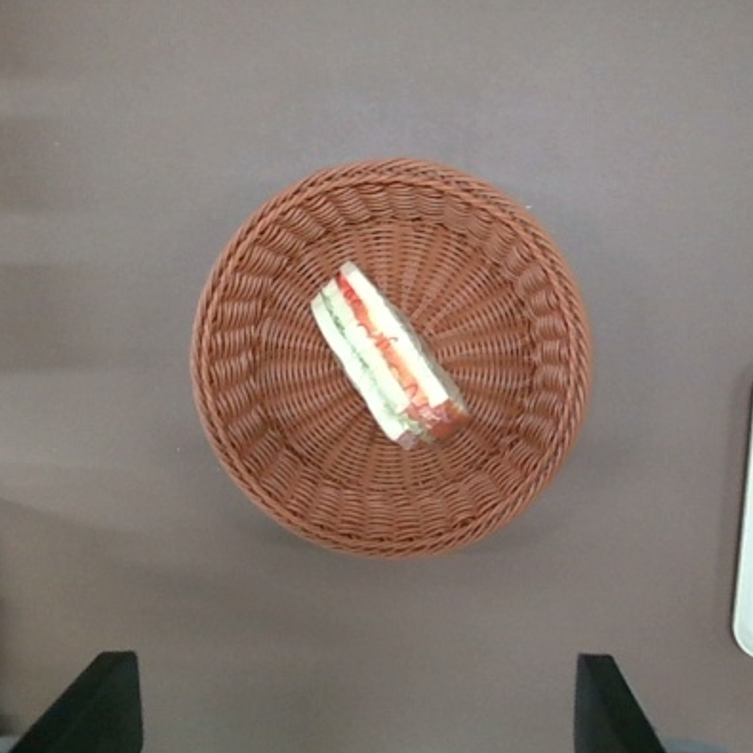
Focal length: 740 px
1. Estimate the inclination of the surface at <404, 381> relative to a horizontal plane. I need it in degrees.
37 deg
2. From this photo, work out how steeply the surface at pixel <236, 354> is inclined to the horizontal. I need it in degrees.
56 deg
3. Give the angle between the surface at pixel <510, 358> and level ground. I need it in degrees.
3 deg
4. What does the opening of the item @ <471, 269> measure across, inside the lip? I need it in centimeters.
27 cm
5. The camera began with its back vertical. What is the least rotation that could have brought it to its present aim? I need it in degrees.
82 deg
